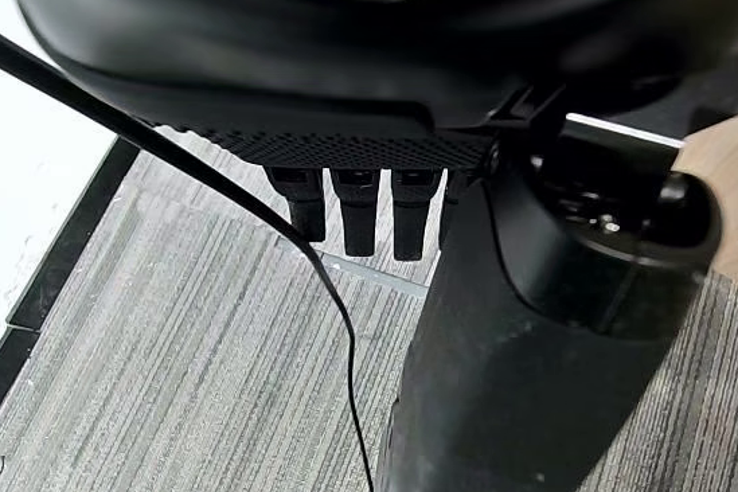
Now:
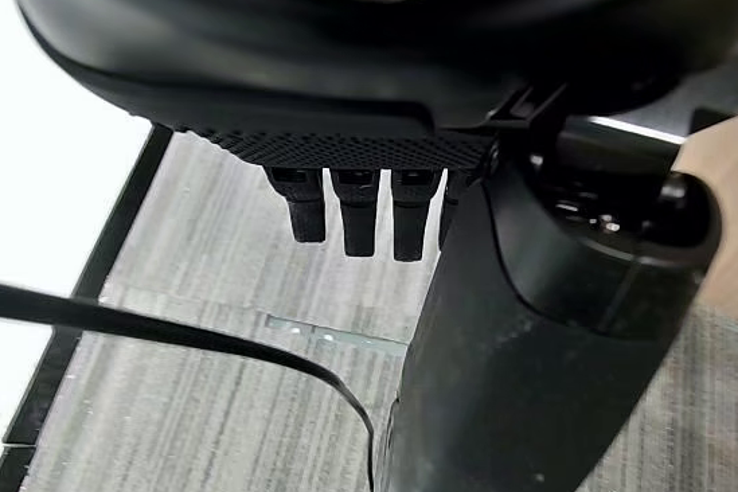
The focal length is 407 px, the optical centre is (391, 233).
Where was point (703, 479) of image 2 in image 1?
[691, 450]
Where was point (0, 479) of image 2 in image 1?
[1, 357]
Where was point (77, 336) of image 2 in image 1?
[89, 231]
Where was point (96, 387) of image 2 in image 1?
[102, 284]
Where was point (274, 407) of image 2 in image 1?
[274, 325]
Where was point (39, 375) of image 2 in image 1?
[47, 265]
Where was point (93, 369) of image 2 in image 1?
[101, 266]
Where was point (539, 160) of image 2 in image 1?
on the gripper
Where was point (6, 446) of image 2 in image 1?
[9, 327]
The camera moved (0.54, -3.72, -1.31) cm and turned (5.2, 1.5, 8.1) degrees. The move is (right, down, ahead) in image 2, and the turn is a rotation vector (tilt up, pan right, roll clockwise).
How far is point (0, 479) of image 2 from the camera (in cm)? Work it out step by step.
Match in image 1: (1, 357)
Lens distortion: too large to triangulate
Depth ≈ 58.5 cm
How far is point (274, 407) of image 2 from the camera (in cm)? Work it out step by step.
Match in image 1: (274, 325)
Lens distortion: small
With the camera's turn undone = (274, 325) rotated by (-5.2, -1.5, -8.1) degrees = (276, 383)
Disparity in y = 383 - 407 = -24 px
Pixels from centre = 383 - 233 = 150 px
Depth = (focal length * move down - pixels from centre * move ahead) / disparity = (407 * (-3.72) - 150 * (-1.31)) / (-24) = (-1514.04 - (-196.5)) / (-24) = -1317.54 / (-24) = 54.9 cm
